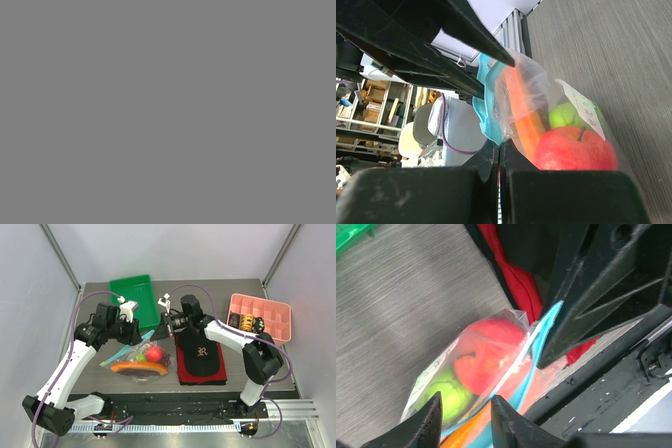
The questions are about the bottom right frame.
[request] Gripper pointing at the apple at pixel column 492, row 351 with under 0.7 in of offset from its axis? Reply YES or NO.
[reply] NO
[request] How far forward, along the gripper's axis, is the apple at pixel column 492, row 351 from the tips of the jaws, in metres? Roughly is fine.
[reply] The gripper's remaining advance to be level with the apple at pixel column 492, row 351 is 0.07 m.
